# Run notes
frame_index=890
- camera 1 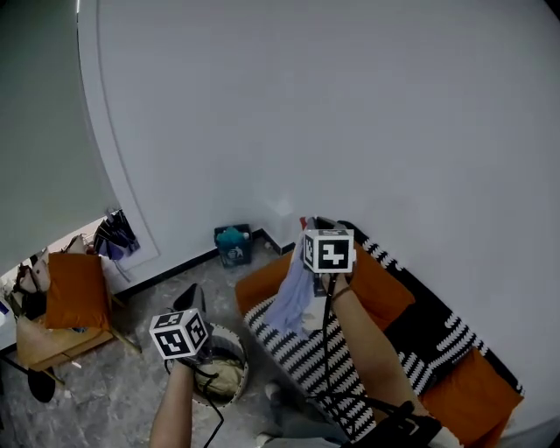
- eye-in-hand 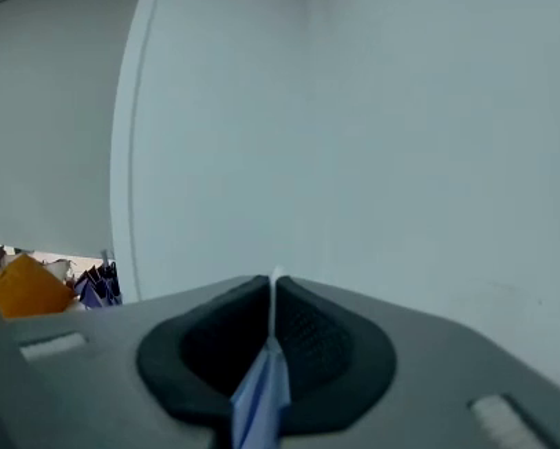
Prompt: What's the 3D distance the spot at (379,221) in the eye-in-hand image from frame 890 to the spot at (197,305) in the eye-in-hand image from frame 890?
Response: 756 mm

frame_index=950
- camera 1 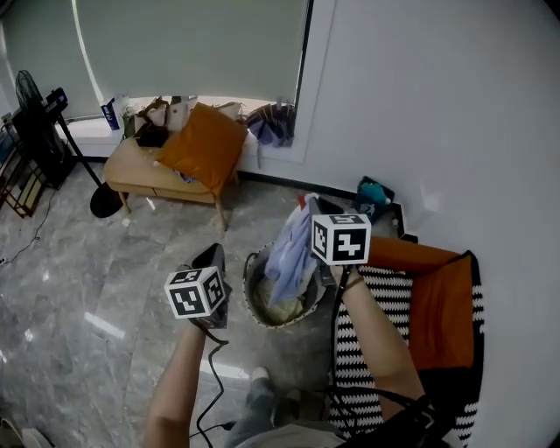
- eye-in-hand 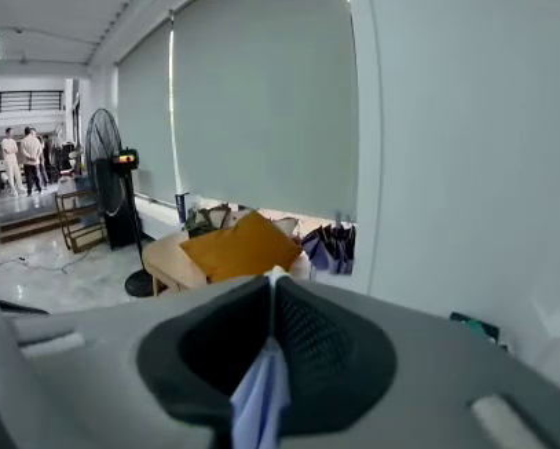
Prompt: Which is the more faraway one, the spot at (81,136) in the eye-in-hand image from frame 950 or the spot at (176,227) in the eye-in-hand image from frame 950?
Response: The spot at (81,136) in the eye-in-hand image from frame 950

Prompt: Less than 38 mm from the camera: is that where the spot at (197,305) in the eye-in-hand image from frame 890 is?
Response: No

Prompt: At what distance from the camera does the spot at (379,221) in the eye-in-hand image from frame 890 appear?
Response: 725 mm

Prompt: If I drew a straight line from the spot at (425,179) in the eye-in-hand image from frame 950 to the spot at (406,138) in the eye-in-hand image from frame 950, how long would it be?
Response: 190 mm

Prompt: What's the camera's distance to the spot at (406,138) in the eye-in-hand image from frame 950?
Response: 728 mm

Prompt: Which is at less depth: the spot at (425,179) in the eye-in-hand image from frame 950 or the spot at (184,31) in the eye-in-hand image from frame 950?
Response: The spot at (425,179) in the eye-in-hand image from frame 950

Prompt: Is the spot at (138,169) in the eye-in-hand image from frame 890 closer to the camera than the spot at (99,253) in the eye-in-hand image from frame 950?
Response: Yes

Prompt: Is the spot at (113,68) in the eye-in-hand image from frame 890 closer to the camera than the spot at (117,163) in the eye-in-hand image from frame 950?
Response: Yes

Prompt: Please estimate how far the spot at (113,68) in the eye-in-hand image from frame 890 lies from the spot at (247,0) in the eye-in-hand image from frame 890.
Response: 866 mm

